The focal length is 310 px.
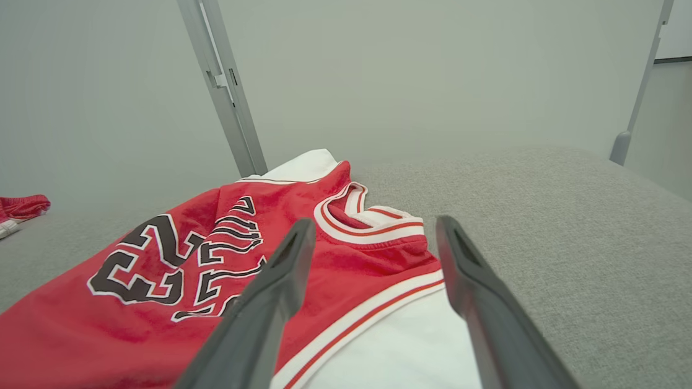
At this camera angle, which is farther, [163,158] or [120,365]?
[163,158]

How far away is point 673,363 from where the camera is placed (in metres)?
0.164

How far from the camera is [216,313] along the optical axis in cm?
24.5

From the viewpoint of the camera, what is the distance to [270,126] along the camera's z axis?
2.448ft

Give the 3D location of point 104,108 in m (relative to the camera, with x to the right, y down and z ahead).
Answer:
(-0.556, -0.199, 0.723)

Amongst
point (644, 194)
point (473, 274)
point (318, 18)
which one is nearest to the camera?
point (473, 274)

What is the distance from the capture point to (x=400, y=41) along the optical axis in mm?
654

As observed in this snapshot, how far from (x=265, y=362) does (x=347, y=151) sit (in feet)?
2.366

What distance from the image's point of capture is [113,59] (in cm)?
67.4

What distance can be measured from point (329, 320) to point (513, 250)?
17.3 centimetres

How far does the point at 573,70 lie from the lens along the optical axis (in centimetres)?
67.7

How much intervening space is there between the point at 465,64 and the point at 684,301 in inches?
23.85

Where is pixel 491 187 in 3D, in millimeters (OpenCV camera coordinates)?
(175, -8, 358)

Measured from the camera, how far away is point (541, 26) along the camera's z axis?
636 mm

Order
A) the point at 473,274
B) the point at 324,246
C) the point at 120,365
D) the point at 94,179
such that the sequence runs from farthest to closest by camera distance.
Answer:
the point at 94,179 > the point at 324,246 > the point at 120,365 > the point at 473,274

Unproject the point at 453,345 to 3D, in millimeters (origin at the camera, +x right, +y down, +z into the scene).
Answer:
(69, 97, 189)

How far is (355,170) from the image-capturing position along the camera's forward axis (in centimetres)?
45.4

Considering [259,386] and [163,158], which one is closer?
[259,386]

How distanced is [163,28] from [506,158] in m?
0.708

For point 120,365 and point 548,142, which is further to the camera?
point 548,142

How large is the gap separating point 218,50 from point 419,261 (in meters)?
0.646

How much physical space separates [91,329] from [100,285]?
3.5cm

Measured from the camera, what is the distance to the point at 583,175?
0.364m
